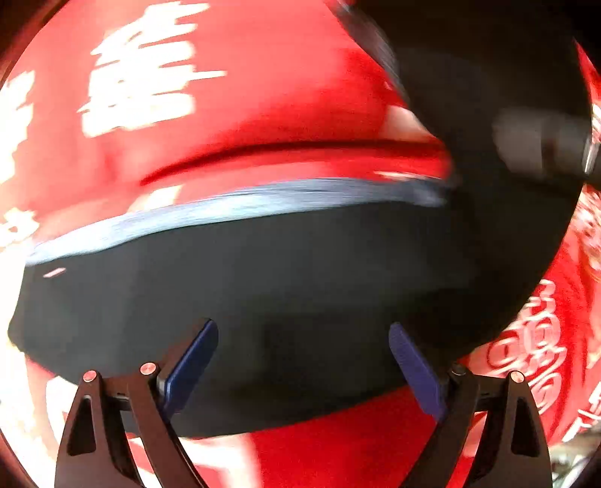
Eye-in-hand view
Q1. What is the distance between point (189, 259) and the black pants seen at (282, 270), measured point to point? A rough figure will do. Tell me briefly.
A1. Just about 8 cm.

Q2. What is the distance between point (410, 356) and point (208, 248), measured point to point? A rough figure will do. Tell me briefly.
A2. Just about 17 cm.

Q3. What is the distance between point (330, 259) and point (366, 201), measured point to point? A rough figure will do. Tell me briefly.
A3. Just about 7 cm.

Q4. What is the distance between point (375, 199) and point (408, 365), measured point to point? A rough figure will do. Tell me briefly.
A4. Just about 15 cm.

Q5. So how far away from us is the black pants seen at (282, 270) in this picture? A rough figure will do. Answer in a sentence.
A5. I'd say 18 cm.

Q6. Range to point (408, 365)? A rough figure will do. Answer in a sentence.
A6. I'd estimate 9 cm.

